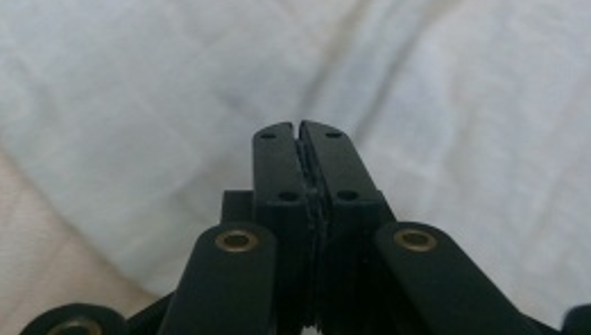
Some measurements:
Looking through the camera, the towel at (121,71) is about twelve centimetres away.
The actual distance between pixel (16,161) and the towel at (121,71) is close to three centimetres.
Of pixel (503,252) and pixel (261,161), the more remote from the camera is pixel (503,252).
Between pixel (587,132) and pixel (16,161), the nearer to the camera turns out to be pixel (16,161).
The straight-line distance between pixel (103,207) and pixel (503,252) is ten centimetres.
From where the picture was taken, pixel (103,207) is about eleven centimetres away.
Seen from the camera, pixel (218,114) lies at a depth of twelve centimetres.
